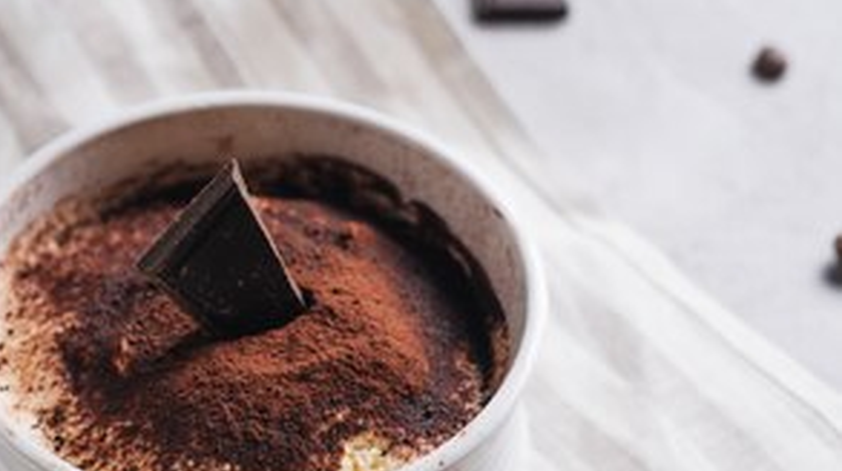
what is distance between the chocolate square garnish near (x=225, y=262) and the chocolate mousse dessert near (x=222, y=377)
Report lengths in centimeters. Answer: 2.0
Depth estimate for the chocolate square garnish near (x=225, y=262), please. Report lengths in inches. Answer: 19.4
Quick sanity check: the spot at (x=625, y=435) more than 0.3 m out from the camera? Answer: yes
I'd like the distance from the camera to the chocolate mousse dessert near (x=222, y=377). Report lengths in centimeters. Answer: 49.2
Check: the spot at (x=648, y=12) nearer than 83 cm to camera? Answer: yes
